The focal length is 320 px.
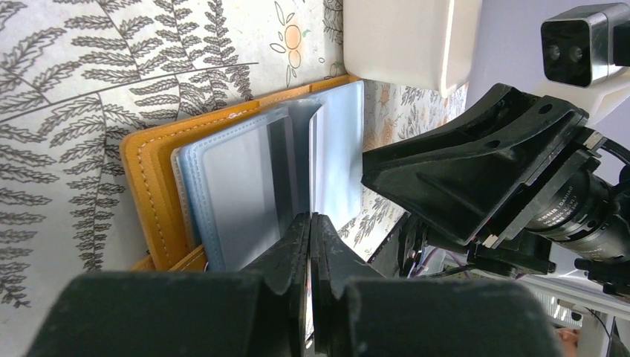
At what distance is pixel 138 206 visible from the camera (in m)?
0.095

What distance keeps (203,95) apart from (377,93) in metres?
0.167

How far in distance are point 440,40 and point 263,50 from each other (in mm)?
84

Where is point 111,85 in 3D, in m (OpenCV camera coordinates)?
(-0.058, -0.027, 0.089)

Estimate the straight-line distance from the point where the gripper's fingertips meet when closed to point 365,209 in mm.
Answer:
136

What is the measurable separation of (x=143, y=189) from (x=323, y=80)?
0.117 metres

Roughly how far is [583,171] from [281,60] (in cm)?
20.6

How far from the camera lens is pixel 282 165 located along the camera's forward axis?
0.146 meters

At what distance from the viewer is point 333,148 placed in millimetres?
186

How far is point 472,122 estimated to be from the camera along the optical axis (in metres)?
0.216

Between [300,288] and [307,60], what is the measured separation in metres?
0.128

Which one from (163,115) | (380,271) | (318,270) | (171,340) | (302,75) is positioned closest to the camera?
(171,340)

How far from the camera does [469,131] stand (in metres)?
0.216

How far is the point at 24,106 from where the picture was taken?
75 mm

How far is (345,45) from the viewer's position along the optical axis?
0.607ft

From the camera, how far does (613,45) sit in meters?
0.180

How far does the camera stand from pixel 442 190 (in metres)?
0.200

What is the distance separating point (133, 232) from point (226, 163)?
1.47 inches

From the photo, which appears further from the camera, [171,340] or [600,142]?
[600,142]

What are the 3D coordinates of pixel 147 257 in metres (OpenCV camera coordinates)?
(-0.057, 0.026, 0.108)

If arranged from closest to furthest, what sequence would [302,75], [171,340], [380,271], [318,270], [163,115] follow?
1. [171,340]
2. [318,270]
3. [163,115]
4. [302,75]
5. [380,271]

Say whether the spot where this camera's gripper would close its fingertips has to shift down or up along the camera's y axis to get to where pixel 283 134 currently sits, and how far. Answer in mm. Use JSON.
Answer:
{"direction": "up", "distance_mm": 40}

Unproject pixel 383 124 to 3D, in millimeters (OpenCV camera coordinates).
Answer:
(58, -49, 275)

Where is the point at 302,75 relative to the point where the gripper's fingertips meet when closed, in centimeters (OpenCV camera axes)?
(-0.5, -7.3, 1.5)

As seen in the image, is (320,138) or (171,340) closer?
(171,340)

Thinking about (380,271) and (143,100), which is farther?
(380,271)

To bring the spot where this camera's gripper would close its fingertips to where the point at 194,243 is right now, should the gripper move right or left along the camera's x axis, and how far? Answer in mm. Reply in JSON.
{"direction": "left", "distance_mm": 40}
